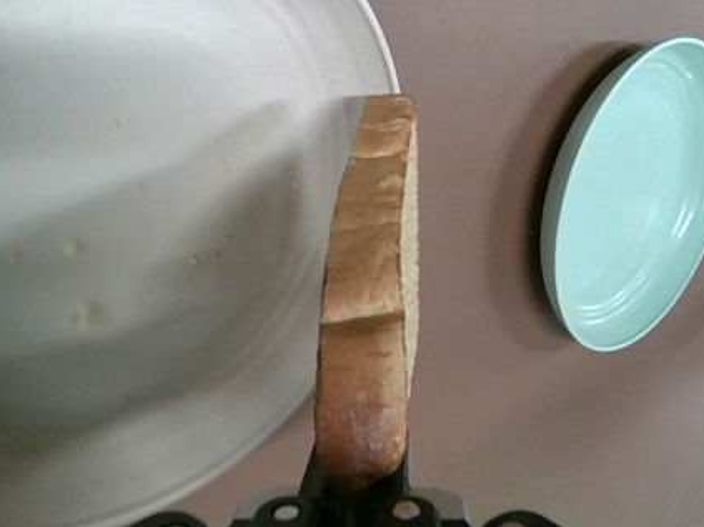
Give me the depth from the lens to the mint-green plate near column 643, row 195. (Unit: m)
Roughly 0.422 metres.
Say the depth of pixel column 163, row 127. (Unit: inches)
The camera is 7.8 inches from pixel column 163, row 127.
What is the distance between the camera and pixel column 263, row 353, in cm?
Close to 25.7 centimetres.
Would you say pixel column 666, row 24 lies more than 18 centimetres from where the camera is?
yes
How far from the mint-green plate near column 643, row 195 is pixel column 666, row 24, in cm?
About 11.2 centimetres.
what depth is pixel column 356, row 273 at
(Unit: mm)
Looks like 141 millimetres.
